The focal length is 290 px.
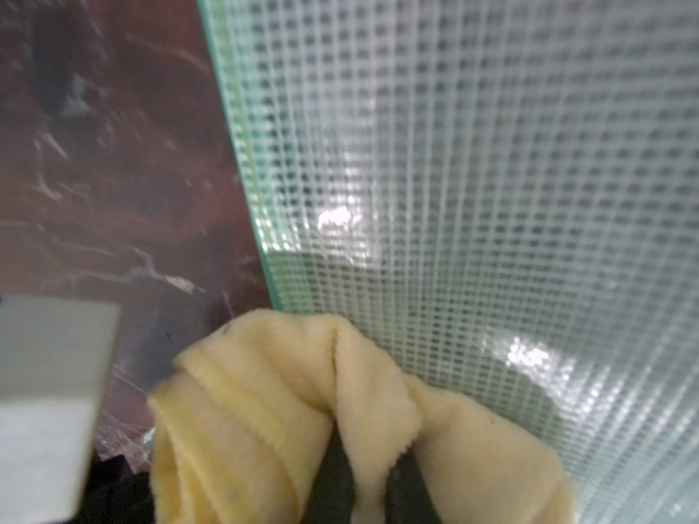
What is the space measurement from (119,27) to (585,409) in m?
0.148

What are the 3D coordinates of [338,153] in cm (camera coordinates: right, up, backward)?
(-0.2, 2.3, -6.6)

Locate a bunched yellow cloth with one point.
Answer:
(271, 408)

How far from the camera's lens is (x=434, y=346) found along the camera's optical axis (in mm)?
81

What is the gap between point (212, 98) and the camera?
0.243 feet

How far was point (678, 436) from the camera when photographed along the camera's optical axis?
0.068 meters

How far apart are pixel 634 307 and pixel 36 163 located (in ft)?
0.601

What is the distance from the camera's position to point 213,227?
9.4cm

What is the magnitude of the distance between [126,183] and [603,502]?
17.7 centimetres

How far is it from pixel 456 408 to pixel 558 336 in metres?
0.032

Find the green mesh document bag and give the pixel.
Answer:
[544, 182]

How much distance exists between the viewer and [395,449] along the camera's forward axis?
0.070 meters

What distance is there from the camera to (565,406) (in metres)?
0.074

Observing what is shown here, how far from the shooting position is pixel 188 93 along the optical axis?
0.076m

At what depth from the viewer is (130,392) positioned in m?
0.173

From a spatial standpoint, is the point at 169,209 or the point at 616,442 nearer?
the point at 616,442

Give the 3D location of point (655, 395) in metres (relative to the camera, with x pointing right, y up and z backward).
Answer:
(0.072, -0.029, -0.065)
